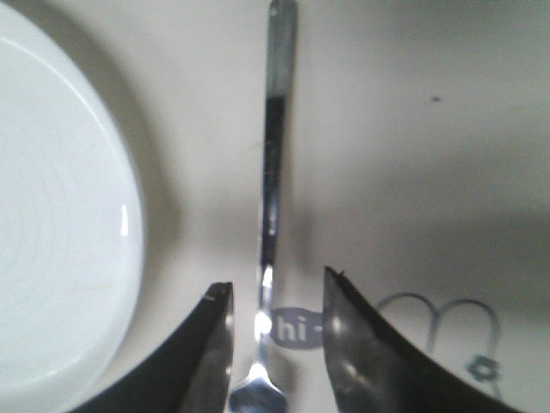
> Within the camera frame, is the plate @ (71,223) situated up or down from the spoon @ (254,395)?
up
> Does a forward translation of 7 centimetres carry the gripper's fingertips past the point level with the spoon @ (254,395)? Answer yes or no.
yes
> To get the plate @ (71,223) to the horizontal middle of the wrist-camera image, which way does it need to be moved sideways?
right
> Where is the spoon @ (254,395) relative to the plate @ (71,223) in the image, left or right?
right
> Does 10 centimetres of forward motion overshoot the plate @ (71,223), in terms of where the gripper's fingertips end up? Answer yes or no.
yes
